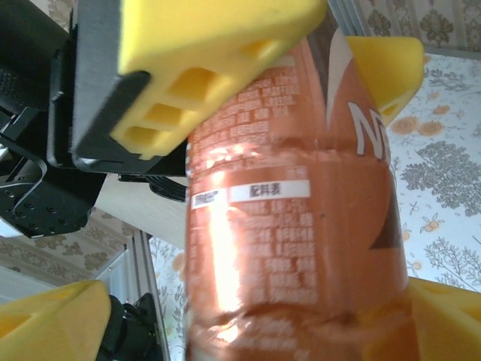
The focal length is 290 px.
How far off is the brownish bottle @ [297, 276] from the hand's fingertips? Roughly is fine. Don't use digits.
four centimetres
